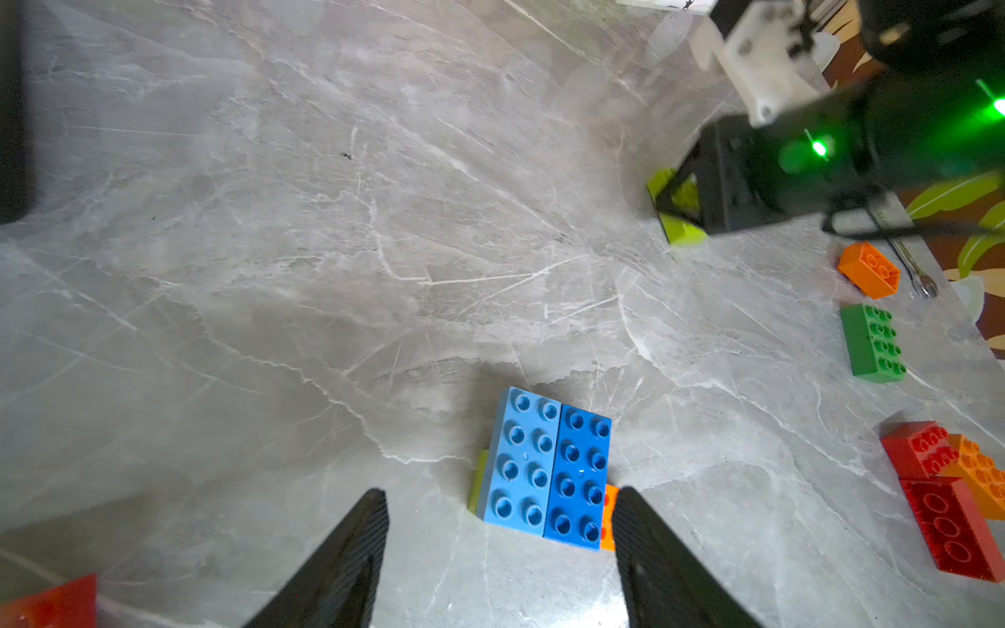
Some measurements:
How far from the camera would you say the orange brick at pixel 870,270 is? 350 millimetres.
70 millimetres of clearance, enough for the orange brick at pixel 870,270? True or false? True.
